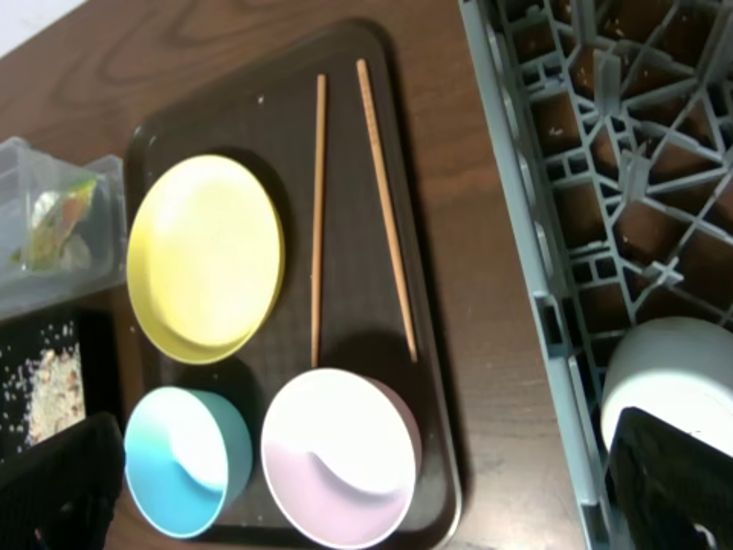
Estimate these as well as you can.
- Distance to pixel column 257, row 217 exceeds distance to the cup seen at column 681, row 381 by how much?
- Estimated 232 millimeters.
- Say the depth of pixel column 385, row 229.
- 379 millimeters, roughly.
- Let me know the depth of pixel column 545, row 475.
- That's 321 millimeters.
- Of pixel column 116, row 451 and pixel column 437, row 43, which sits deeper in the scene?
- Pixel column 437, row 43.
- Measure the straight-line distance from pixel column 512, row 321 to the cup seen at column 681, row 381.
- About 139 millimeters.
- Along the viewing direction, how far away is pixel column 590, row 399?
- I'd say 288 millimeters.
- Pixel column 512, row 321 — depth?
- Somewhere near 337 millimeters.
